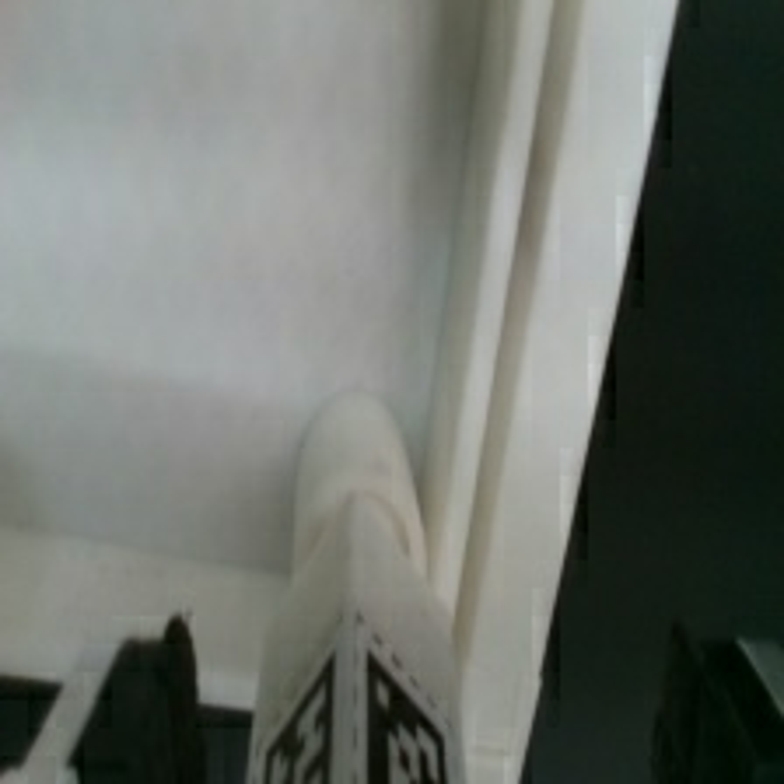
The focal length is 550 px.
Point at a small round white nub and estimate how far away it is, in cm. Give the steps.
Position in the image: (351, 446)
Endpoints: (299, 483), (411, 483)
Size in pixels = 411 − 299 = 112 px
Physical size ≈ 2.9 cm
Depth = focal length × physical size / size in pixels = 550 × 2.9 / 112 = 14.2 cm
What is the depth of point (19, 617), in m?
0.131
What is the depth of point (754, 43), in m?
0.149
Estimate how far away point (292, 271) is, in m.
0.144
